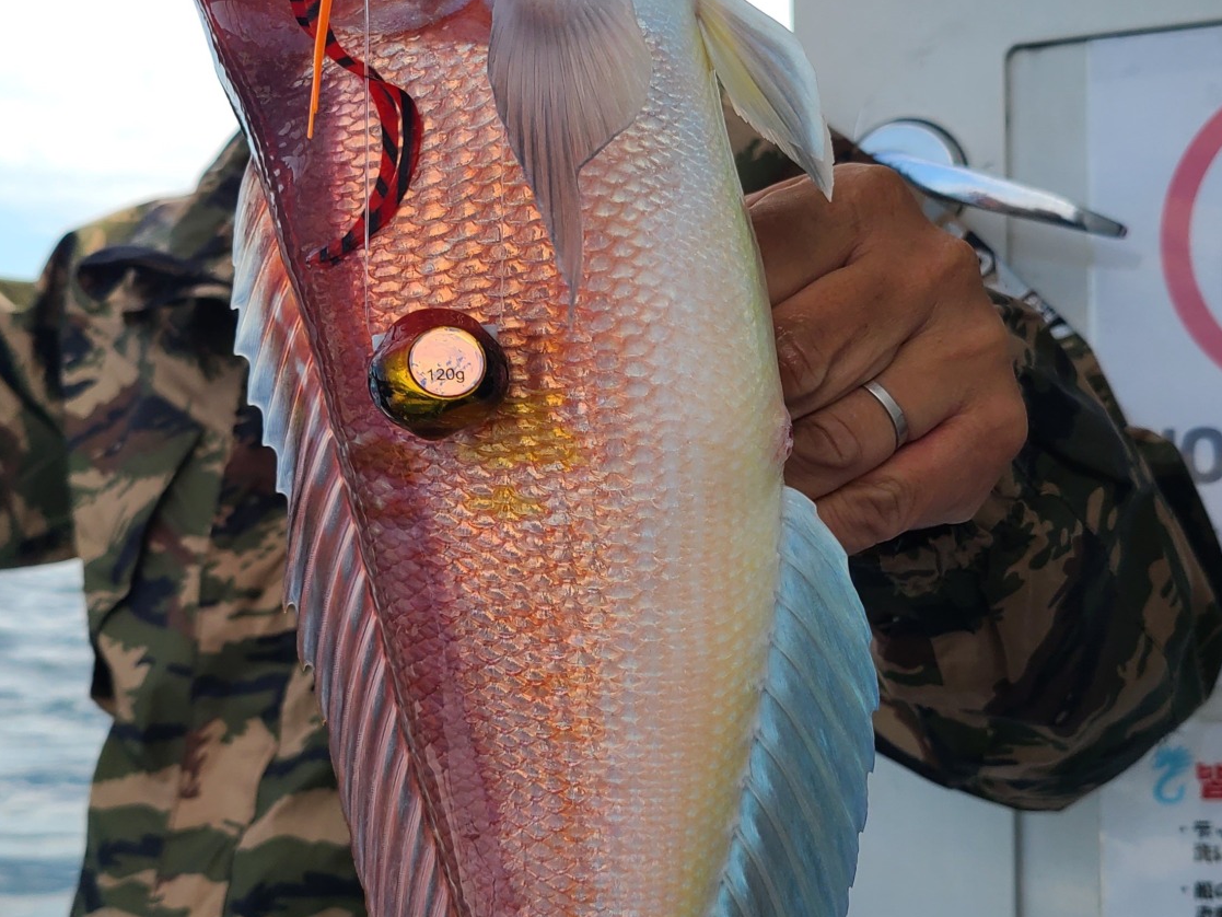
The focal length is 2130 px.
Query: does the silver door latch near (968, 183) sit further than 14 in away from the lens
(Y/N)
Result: Y
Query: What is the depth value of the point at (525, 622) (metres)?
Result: 0.480 m
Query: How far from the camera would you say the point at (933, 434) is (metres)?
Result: 0.570 m
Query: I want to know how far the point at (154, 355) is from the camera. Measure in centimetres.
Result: 102.9 cm
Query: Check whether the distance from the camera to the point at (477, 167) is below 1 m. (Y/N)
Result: Y
